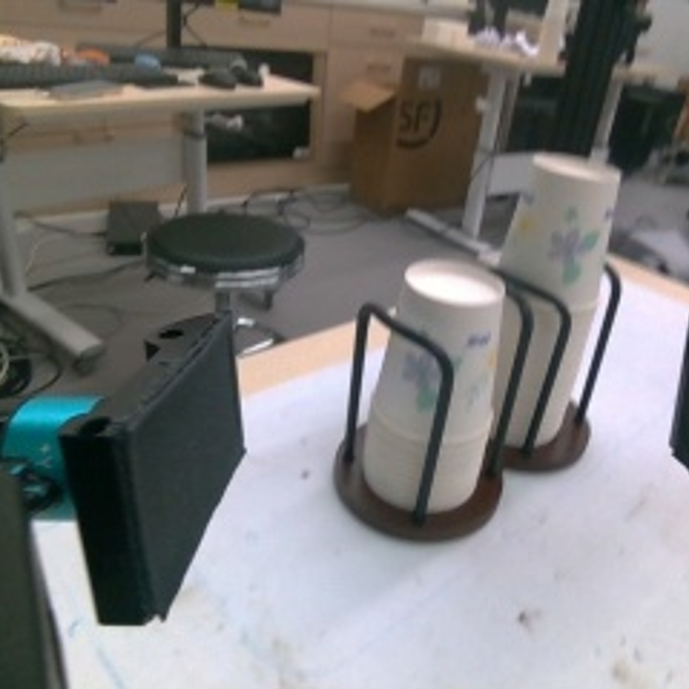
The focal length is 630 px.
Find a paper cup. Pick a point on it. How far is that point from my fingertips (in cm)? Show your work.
Where the fingertips would meet: pixel (455, 385), depth ≈ 11.4 cm
Paper cup: pixel (555, 245), depth ≈ 36.4 cm
Forward = object depth − fingertip depth = 36.4 − 11.4 = 25.0 cm
Right of the fingertips ≈ 8.0 cm
Down from the fingertips ≈ -6.5 cm
Total distance = √(forward² + right² + down²) = √(25.0² + 8.0² + (-6.5)²) = 27.0 cm
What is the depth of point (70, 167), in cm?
165.3
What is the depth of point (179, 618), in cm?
29.7
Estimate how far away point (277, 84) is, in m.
1.637
